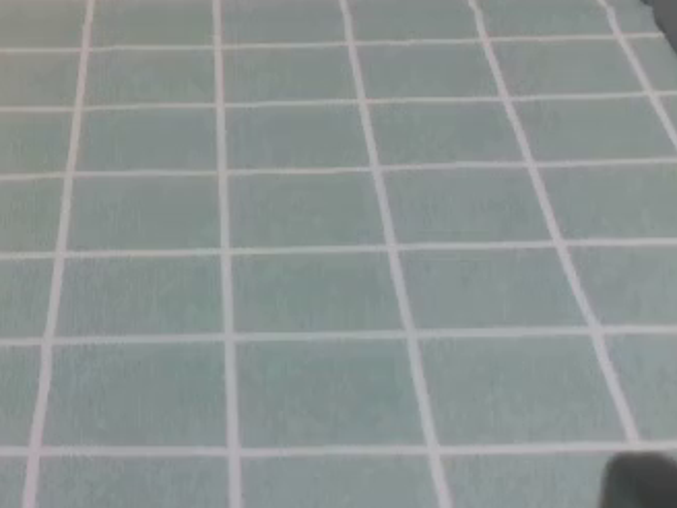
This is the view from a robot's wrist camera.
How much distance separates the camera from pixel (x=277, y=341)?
The camera is 33.0 cm from pixel (x=277, y=341).
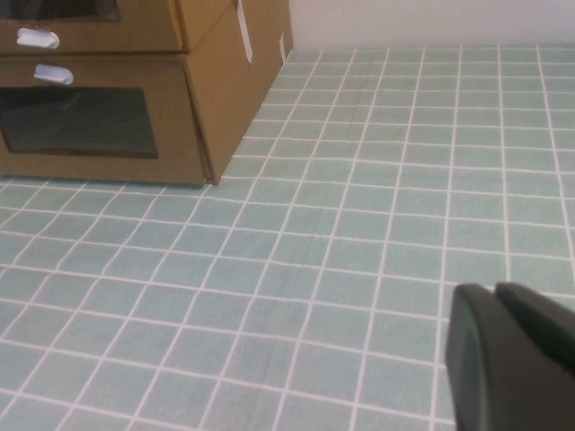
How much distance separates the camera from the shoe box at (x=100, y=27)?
The camera is 47.7 cm from the shoe box at (x=100, y=27).
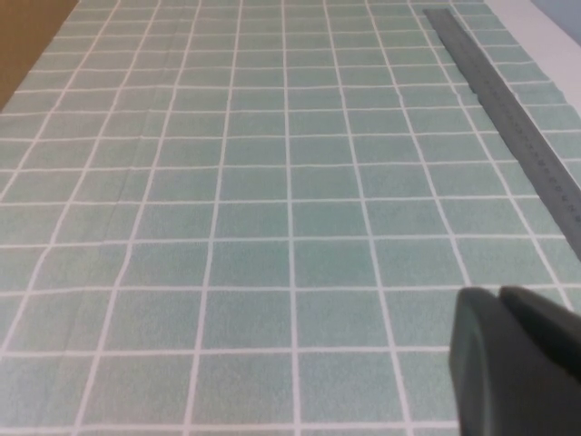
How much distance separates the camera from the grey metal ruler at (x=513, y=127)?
The camera is 42.4 cm from the grey metal ruler at (x=513, y=127).
